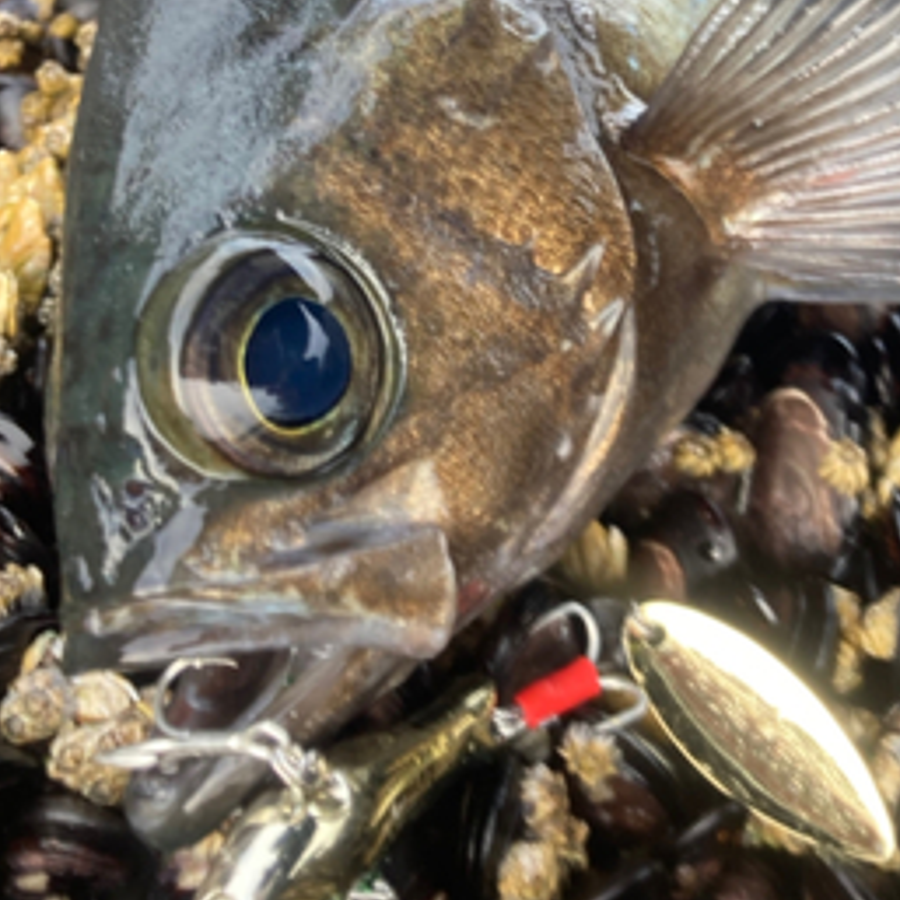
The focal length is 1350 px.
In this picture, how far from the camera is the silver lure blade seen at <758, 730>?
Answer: 0.120 m
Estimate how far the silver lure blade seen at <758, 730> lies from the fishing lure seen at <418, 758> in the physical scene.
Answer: 0.030 m
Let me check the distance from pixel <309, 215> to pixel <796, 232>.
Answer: 0.052 m
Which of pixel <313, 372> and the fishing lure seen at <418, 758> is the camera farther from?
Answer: the fishing lure seen at <418, 758>
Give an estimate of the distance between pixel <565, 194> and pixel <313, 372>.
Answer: 0.027 m
